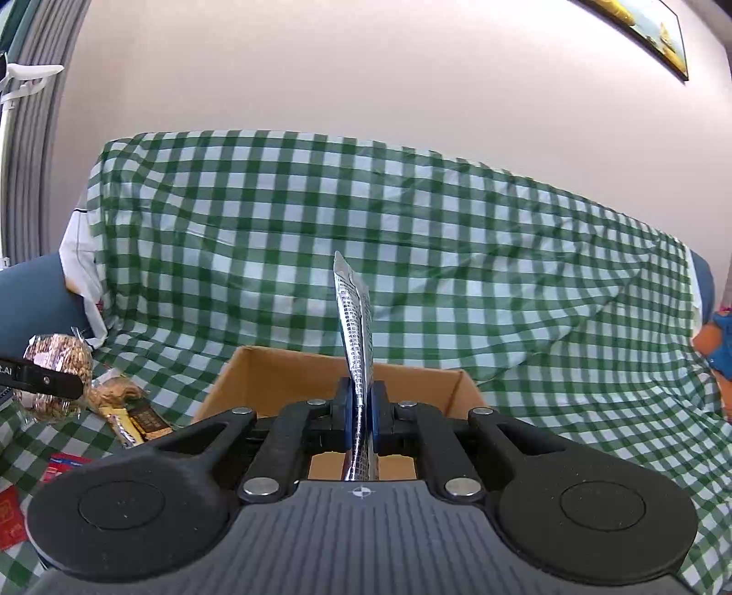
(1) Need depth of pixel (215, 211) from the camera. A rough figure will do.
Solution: 607 mm
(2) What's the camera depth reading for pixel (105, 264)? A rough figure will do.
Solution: 523 mm
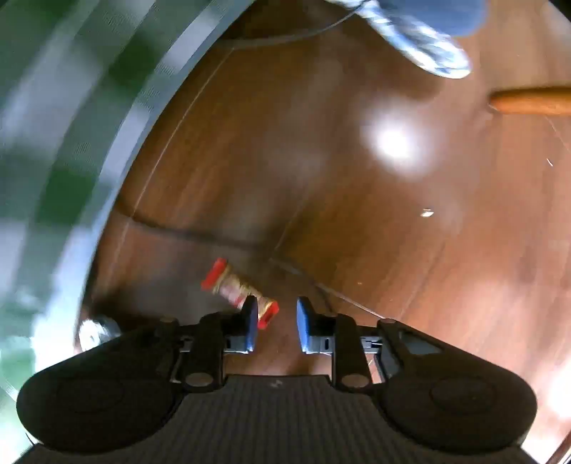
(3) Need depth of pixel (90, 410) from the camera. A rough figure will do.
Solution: 38 mm
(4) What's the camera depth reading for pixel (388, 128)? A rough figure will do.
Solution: 184 mm
